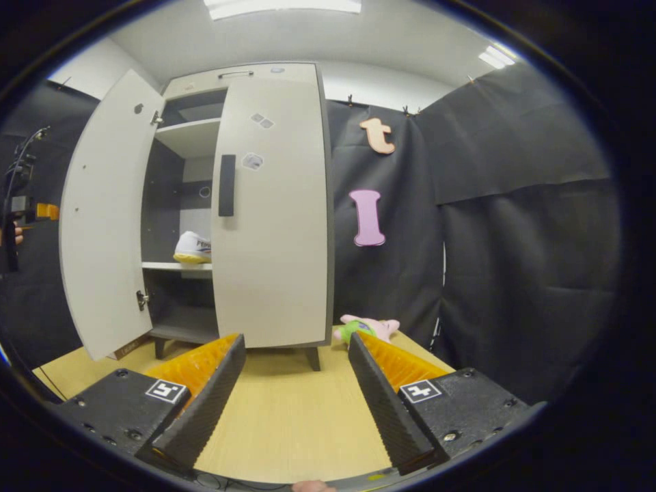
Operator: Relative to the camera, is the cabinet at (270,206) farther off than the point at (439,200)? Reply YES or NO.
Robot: NO
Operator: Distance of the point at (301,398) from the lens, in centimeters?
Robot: Approximately 37.9 cm.
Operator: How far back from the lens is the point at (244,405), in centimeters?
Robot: 32.0 cm.
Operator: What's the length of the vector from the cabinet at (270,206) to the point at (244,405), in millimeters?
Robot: About 500 mm.
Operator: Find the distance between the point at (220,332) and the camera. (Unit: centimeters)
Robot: Somewhere near 42.8 cm.
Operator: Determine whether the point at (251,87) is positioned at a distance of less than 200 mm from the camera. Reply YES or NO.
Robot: NO
